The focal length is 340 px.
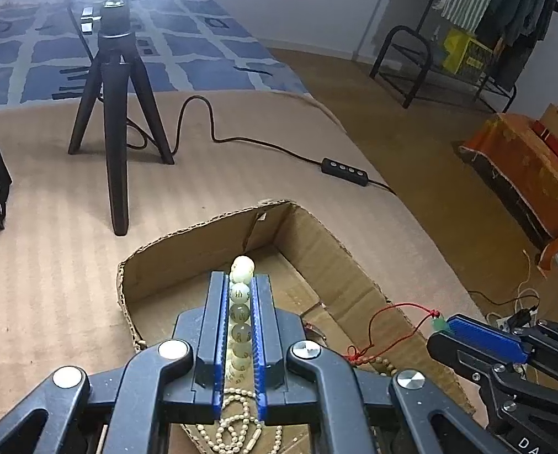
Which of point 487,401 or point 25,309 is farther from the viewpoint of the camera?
point 25,309

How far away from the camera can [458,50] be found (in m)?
1.687

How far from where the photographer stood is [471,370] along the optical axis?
0.494 ft

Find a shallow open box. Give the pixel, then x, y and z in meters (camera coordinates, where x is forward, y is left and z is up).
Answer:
[320, 258], at (0.300, -0.037, -0.028)

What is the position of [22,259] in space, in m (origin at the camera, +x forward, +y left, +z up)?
(0.237, 0.223, -0.035)

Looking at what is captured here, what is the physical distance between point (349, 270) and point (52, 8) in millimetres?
975

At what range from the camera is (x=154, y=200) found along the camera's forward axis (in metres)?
0.337

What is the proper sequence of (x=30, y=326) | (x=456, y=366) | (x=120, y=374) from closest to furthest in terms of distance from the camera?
(x=120, y=374), (x=456, y=366), (x=30, y=326)

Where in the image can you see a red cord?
(393,317)

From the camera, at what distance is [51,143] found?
1.086 ft

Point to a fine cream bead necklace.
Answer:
(236, 427)

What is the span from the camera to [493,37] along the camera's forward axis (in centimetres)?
175.7

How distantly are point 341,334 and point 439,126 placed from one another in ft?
5.841

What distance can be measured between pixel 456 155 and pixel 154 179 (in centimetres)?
159.9

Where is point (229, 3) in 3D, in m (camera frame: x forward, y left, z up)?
(1.363, 0.211, 1.066)

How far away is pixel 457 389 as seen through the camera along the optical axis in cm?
22.7

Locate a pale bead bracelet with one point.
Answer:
(239,317)

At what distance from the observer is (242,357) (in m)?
0.126

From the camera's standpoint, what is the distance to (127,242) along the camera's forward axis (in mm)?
294

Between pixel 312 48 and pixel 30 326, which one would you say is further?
pixel 312 48

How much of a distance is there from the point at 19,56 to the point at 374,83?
1778 mm
